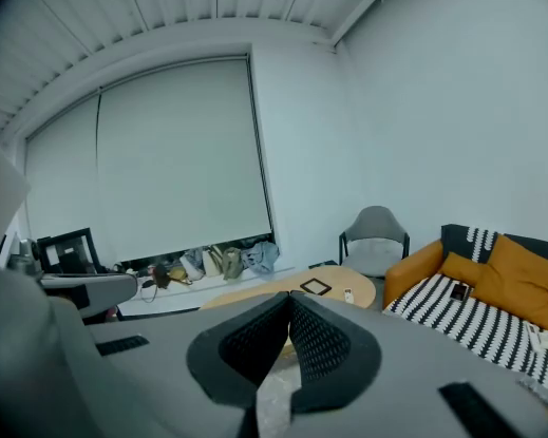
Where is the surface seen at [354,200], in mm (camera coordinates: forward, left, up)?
(1550, -846, 197)

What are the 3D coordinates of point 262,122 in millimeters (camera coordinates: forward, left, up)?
(1278, 118, 845)

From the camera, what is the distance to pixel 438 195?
83.3cm

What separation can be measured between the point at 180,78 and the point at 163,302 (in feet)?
7.28

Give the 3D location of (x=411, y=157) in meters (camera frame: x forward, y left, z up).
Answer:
(0.991, -1.133, 0.505)

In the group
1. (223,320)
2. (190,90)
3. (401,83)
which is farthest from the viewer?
(190,90)

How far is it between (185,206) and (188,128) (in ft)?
2.45

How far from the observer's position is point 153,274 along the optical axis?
125.1cm

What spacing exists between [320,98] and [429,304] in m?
1.89

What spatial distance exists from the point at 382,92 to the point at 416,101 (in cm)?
38.2

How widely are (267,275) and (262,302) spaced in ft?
4.85

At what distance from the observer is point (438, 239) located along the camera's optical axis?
829mm

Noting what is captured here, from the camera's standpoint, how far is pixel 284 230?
145.6 cm

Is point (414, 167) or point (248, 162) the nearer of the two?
point (414, 167)

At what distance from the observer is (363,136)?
4.641 ft

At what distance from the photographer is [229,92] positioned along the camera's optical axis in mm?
1345

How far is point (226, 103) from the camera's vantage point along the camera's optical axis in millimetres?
1360

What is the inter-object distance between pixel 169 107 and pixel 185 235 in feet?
4.21

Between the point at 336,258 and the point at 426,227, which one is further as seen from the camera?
the point at 336,258

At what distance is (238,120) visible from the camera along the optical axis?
1.42 m

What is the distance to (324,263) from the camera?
153.8 centimetres

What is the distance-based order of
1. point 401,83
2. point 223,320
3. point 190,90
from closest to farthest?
1. point 223,320
2. point 401,83
3. point 190,90

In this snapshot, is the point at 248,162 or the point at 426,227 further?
the point at 248,162
